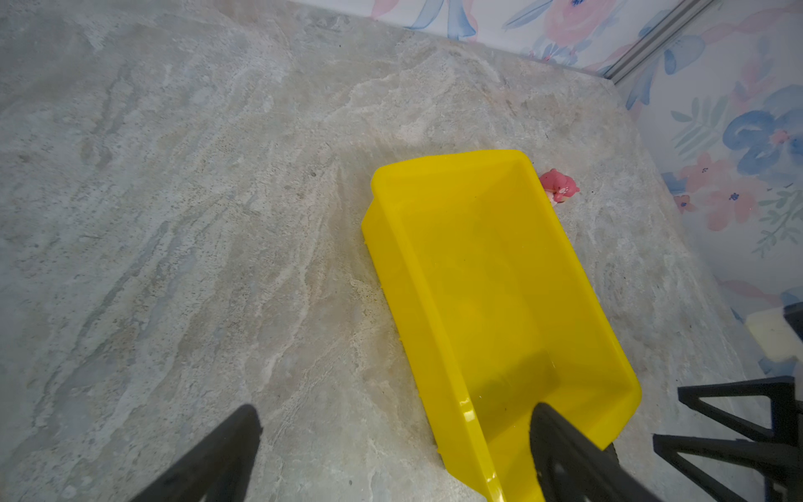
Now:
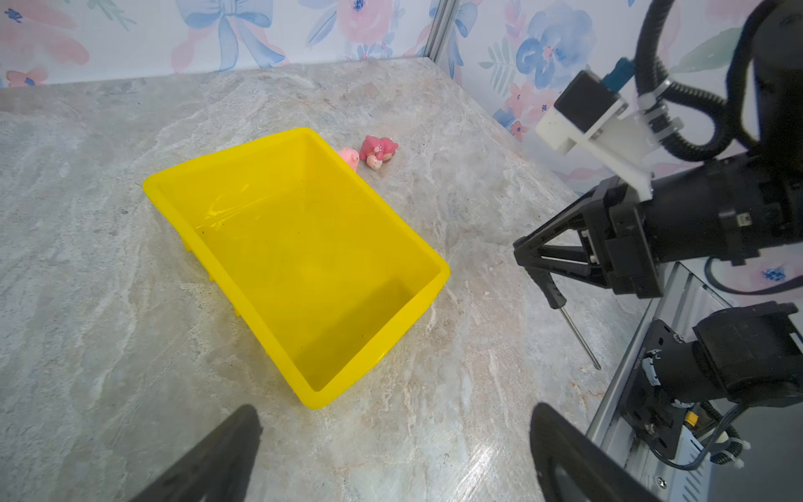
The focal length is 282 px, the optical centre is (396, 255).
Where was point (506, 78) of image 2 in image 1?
[699, 142]
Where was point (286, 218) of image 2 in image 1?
[455, 237]
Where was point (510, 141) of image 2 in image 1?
[677, 218]
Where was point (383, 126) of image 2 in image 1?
[557, 155]
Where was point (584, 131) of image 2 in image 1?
moved
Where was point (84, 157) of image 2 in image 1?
[286, 95]
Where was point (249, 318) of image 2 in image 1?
[458, 390]
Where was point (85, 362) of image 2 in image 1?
[261, 337]
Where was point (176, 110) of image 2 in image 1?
[372, 66]
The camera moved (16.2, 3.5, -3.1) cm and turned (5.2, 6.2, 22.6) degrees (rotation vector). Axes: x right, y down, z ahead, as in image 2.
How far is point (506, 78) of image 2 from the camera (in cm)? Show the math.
Same point in image 1: (699, 142)
Lens distortion: small, but non-square pixels can throw off triangulation
Estimated depth ≈ 67.4 cm
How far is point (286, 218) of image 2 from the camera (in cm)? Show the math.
Same point in image 1: (455, 237)
Lens distortion: small
With the camera's turn undone = (455, 237) rotated by (-5.2, -6.2, -22.6) degrees = (418, 247)
Disparity in x = 418 - 286 = 132 px
Pixels from centre = 418 - 396 = 22 px
Depth = (focal length × move right - pixels from centre × move ahead) / disparity = (282 × 16.2 - 22 × (-3.1)) / 132 = (4568.4 - (-68.2)) / 132 = 4636.6 / 132 = 35.1 cm
